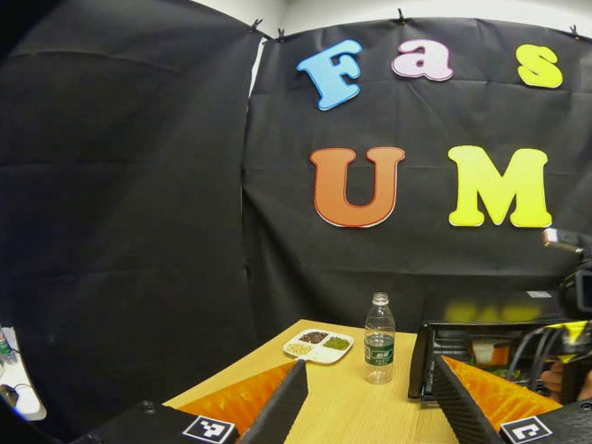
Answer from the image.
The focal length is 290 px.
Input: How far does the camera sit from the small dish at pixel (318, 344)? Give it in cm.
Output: 63.5
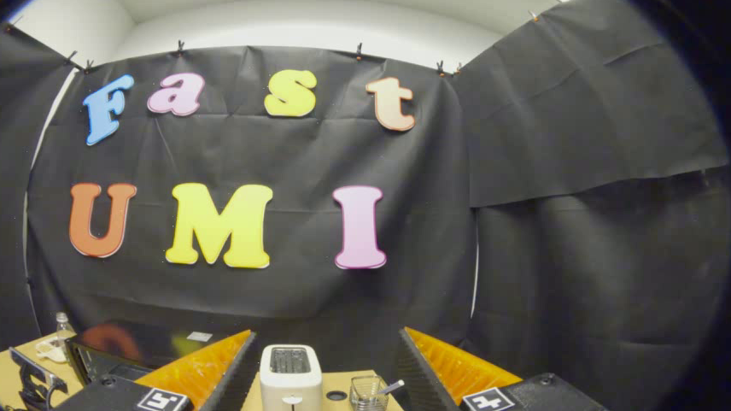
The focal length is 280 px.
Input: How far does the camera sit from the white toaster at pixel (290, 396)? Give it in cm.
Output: 36.8
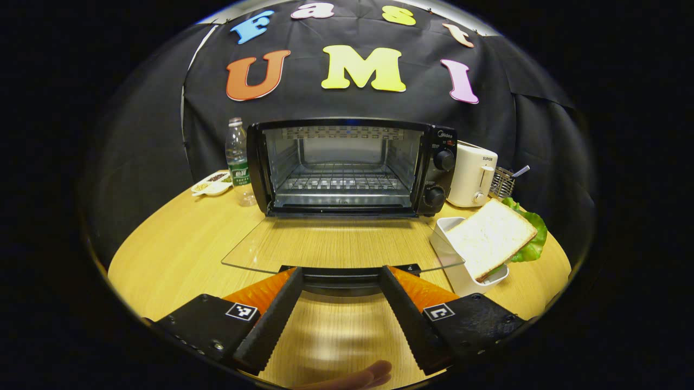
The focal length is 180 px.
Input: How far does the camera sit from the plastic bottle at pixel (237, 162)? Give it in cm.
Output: 29.6
